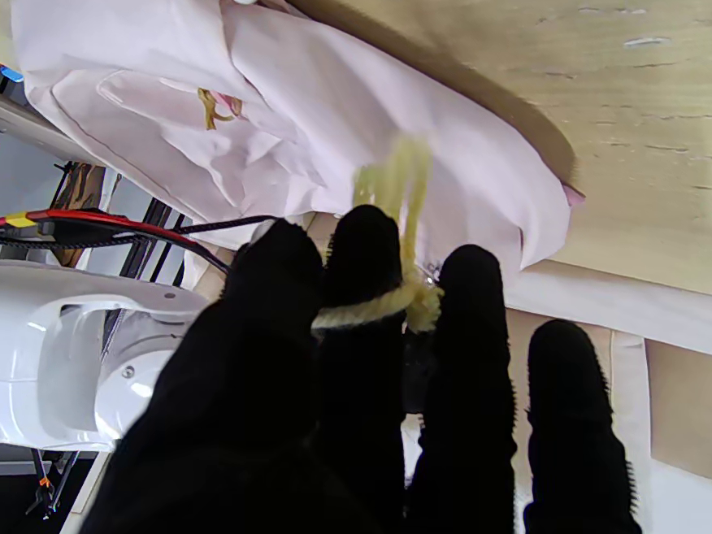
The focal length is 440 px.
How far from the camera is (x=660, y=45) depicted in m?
0.19

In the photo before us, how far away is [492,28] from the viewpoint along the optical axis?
221mm

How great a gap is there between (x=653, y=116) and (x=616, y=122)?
0.02 metres

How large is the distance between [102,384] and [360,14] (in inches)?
10.26

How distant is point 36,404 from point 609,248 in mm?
486

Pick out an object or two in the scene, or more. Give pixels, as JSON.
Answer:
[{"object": "yellowish cord", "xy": [375, 306]}]

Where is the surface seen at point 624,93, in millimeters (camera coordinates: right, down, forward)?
(138, -88, 226)

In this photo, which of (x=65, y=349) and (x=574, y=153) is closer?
(x=65, y=349)

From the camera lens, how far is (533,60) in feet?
0.76

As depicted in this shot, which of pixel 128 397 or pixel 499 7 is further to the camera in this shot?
pixel 128 397

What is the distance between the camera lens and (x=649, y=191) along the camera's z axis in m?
0.31

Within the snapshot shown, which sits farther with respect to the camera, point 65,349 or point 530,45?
point 65,349

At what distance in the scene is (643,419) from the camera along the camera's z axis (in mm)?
438

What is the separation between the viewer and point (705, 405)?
1.370 feet

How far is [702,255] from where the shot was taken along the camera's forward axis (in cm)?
36.7

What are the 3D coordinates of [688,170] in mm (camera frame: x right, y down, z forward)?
(201, -58, 266)

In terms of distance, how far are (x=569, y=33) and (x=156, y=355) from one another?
0.27 meters

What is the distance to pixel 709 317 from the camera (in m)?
0.44
